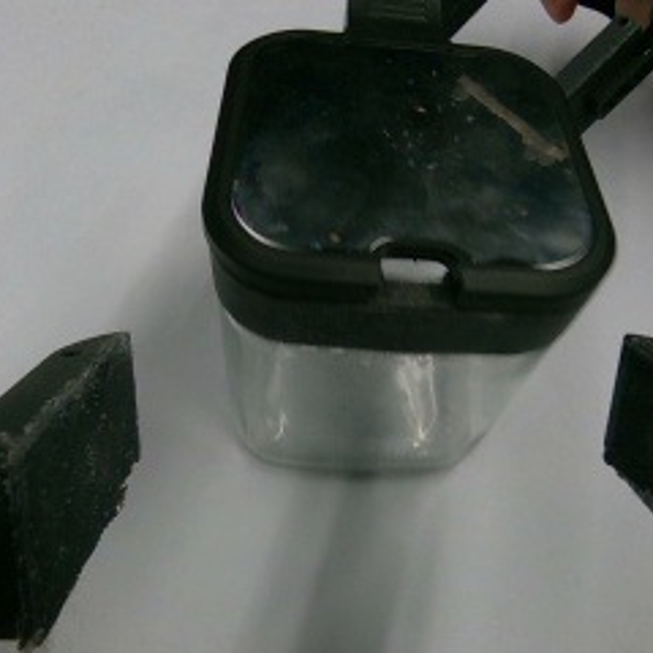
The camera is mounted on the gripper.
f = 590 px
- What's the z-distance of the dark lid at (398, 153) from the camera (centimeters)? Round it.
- roughly 12 centimeters
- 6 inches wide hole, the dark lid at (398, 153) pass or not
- yes
